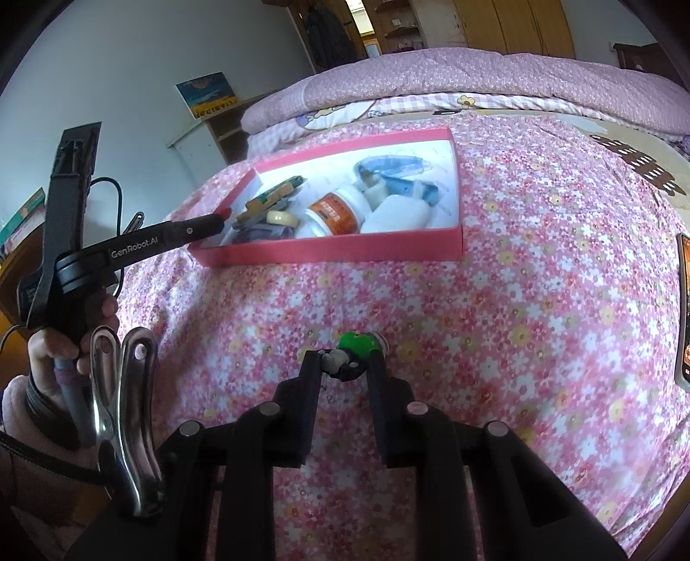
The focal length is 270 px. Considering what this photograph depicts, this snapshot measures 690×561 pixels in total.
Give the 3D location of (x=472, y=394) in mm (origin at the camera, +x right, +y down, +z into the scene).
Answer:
(68, 55, 123)

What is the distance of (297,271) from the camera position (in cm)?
22.2

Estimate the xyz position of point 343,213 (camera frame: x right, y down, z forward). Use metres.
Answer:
(-0.002, -0.058, 0.195)

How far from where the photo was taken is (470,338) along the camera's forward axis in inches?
5.55

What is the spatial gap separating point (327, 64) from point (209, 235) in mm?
3405

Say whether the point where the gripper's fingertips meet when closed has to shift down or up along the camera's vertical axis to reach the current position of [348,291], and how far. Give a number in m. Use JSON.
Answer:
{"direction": "up", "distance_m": 0.036}

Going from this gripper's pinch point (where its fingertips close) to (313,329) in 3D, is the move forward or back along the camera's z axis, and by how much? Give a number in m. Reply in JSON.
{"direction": "forward", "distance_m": 0.052}

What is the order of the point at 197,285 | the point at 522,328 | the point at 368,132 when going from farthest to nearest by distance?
the point at 368,132 > the point at 197,285 > the point at 522,328

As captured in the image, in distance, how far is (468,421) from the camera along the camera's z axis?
0.115 metres

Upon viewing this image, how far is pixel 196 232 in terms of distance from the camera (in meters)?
0.177

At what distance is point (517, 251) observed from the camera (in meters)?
0.160

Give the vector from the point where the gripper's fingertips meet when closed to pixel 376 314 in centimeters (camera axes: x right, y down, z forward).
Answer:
(1.9, -2.1, 4.3)

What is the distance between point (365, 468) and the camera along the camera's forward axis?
0.387ft

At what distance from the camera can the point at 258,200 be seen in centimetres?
28.8

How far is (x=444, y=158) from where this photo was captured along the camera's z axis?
0.254 m

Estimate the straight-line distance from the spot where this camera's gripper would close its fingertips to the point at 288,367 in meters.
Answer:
0.060

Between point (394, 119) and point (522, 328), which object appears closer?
point (522, 328)

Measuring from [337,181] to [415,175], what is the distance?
9.2 centimetres

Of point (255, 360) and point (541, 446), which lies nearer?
point (541, 446)

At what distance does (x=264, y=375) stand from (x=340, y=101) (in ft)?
2.587

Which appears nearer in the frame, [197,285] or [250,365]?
[250,365]

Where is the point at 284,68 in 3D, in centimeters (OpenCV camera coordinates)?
(-65.1, -239.0, 206.1)

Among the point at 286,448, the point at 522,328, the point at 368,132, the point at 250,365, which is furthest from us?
the point at 368,132

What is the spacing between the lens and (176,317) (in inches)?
10.02

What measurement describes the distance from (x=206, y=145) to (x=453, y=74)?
1.300m

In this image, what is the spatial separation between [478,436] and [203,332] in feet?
0.767

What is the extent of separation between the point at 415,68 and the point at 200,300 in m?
0.772
